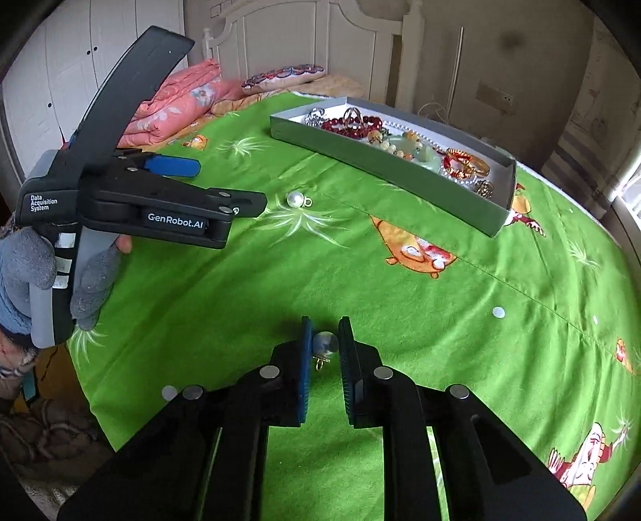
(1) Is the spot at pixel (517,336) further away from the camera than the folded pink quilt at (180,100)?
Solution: no
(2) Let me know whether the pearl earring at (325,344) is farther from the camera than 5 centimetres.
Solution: yes
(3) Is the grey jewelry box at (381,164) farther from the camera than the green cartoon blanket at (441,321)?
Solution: yes
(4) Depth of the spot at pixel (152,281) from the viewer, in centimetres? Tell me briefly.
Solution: The camera is 14.9 centimetres from the spot at pixel (152,281).
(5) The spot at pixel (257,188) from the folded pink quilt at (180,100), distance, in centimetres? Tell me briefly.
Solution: roughly 101.5 centimetres
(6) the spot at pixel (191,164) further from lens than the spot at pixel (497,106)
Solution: no
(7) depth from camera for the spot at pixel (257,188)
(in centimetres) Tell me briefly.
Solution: 21.5 centimetres.
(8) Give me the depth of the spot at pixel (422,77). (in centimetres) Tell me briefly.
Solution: Depth: 76.1 centimetres.
